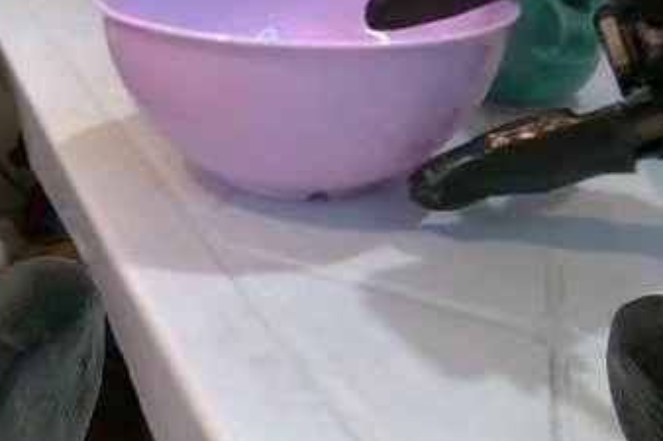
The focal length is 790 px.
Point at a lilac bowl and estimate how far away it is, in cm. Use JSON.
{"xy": [254, 63], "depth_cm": 22.7}
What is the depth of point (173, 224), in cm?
27.5
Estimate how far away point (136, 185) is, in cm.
30.3
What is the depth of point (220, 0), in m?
0.33
